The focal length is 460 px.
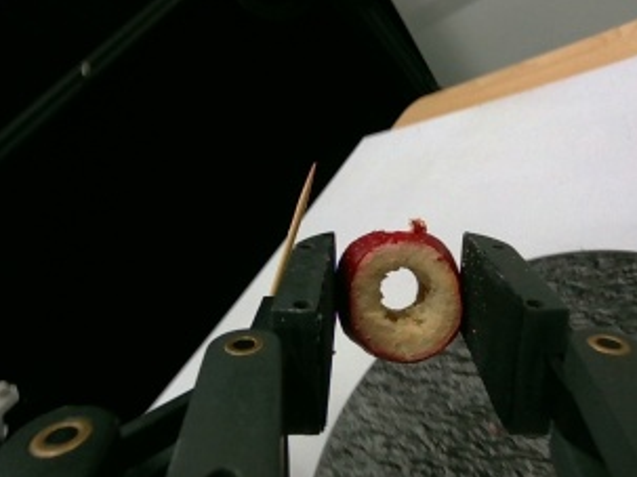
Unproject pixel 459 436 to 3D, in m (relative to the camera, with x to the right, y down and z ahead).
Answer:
(0.063, 0.088, 0.196)

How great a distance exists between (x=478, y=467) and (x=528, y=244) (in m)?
0.132

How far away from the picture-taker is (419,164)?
1.442 feet

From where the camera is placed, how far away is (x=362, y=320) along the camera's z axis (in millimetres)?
105

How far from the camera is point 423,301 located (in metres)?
0.106

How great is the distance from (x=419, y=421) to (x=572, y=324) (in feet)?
0.276

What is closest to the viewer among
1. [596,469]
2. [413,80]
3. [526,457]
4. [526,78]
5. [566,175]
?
[596,469]

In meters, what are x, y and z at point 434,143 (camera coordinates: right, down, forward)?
(0.117, -0.095, 0.451)

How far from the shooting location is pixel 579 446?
61 mm

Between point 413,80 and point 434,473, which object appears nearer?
point 434,473

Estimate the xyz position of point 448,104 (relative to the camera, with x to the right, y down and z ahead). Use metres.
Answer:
(0.153, -0.158, 0.524)

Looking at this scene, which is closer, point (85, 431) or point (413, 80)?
point (85, 431)

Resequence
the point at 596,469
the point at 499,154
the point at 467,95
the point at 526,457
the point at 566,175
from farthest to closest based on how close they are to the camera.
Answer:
1. the point at 467,95
2. the point at 499,154
3. the point at 566,175
4. the point at 526,457
5. the point at 596,469

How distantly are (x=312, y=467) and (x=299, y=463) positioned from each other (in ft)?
0.040

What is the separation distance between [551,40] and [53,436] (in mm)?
1641

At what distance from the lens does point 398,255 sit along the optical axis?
10.4 centimetres

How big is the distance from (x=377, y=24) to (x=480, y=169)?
121.5cm

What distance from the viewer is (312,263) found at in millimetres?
93

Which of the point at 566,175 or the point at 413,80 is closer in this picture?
the point at 566,175

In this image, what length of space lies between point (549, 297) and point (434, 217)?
289 mm

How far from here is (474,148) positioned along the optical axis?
38.4 cm

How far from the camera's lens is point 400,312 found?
4.29 inches

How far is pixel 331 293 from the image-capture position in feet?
0.303
